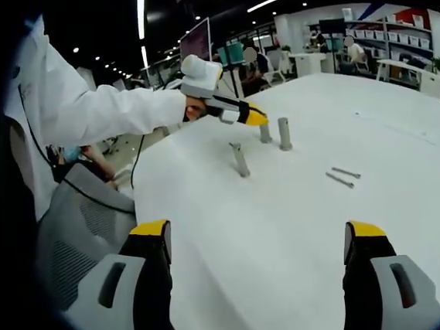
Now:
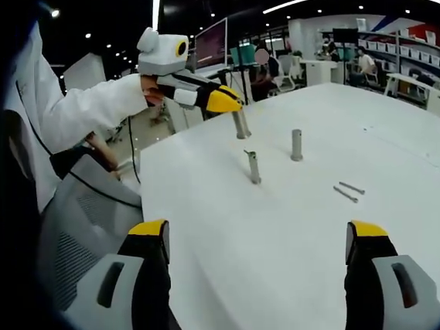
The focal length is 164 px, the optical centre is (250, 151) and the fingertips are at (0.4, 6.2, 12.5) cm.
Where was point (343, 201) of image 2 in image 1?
[337, 187]
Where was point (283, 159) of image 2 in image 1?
[272, 150]
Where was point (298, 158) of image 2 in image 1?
[287, 147]
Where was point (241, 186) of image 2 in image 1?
[231, 180]
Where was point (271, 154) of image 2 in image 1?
[259, 147]
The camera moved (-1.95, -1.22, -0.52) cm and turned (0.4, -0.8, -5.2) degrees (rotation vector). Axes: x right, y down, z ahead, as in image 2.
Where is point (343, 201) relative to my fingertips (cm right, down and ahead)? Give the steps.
In image 1: (337, 187)
Lens distortion: too large to triangulate
Depth ≈ 22.7 cm
Right of the camera ≈ 15.1 cm
Down from the camera ≈ 8.1 cm
Offset = (right, down, depth) − fingertips = (15.1, 8.1, 22.7) − (0.4, 6.2, 12.5) = (14.7, 1.9, 10.2) cm
If I closed now, would that point be between the fingertips? no
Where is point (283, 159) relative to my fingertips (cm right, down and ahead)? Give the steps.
In image 1: (272, 150)
Lens distortion: small
Corrected for the turn = (272, 150) rotated by (-0.4, 0.8, 5.2) degrees = (274, 153)
Disparity in x = 274 − 283 = -9 px, too small to triangulate
Depth ≈ 34.7 cm
Right of the camera ≈ 7.1 cm
Down from the camera ≈ 1.8 cm
Offset = (right, down, depth) − fingertips = (7.1, 1.8, 34.7) − (0.4, 6.2, 12.5) = (6.7, -4.4, 22.2) cm
If I closed now, would that point be between the fingertips? no
